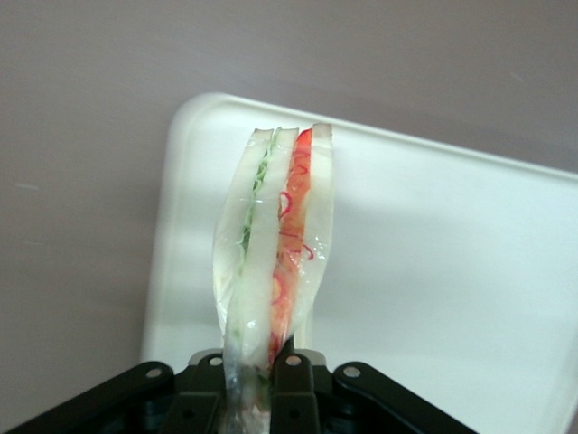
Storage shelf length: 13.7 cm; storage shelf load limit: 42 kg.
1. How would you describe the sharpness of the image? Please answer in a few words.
Somewhat soft and slightly blurry.
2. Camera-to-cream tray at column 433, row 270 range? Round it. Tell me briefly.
Its depth is about 28 centimetres.
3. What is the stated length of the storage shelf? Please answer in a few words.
13.7 cm
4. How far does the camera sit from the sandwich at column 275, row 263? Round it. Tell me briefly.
13 centimetres, roughly.
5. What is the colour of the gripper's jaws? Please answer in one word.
Black
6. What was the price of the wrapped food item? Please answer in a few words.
Cannot be determined from the photo.
